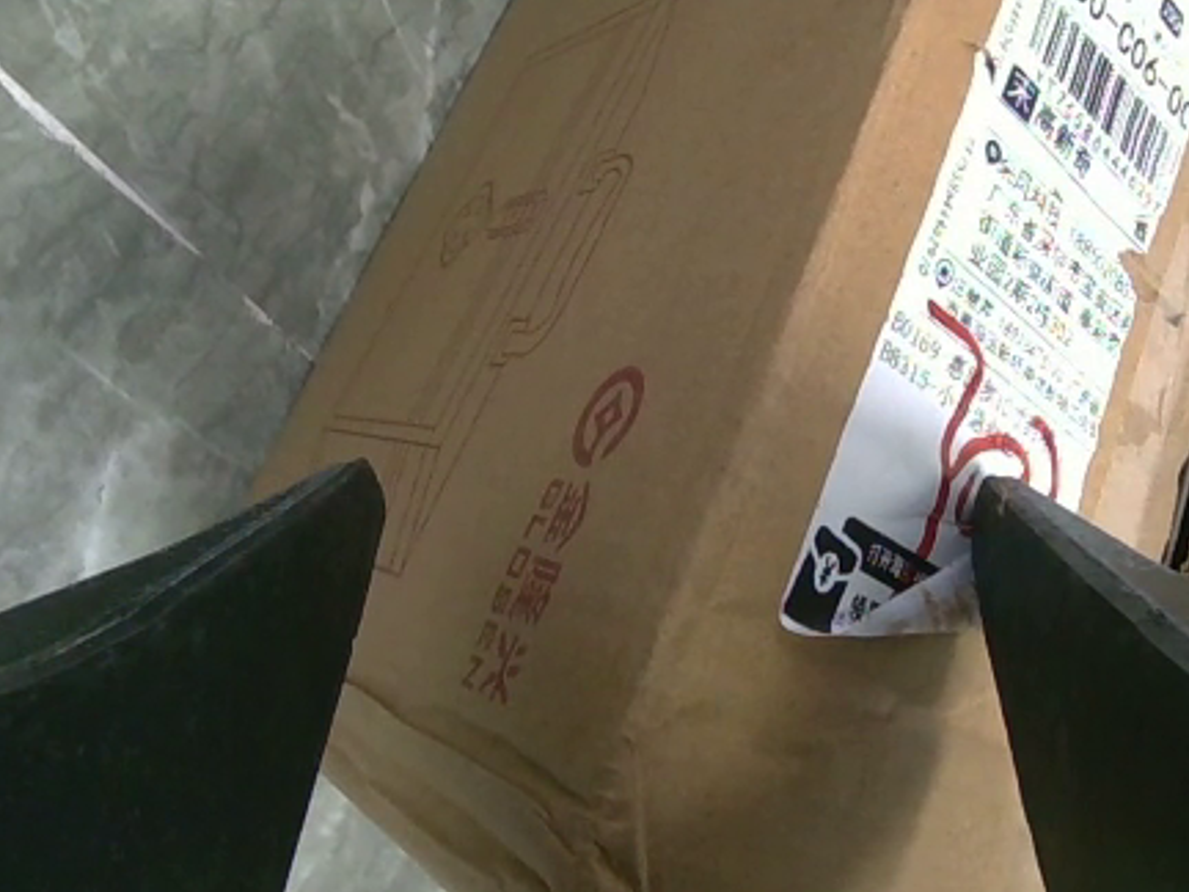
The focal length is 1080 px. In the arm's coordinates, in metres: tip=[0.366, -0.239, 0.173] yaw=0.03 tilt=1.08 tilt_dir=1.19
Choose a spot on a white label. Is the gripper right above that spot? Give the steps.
White label: pixel (1000, 345)
Where the gripper would land: (669, 495)
Offset right in the image ≈ 0.038 m
Offset up in the image ≈ 0.022 m
Image right, in the arm's axes = (cos(yaw), sin(yaw)) = (cos(0.03), sin(0.03)) = (1.000, 0.030)
Image up, in the arm's axes = (-sin(yaw), cos(yaw)) = (-0.030, 1.000)
Move = offset right × image right + offset up × image up = 0.038 × (1.000, 0.030) + 0.022 × (-0.030, 1.000) = (0.037, 0.023) m
Target = tip + move = (0.366, -0.239) + (0.037, 0.023) = (0.403, -0.216) m
Distance to move = √(0.037² + 0.023²) = 0.044 m
Lined up (within 0.02 m)? 0.044 ≥ 0.02, so no
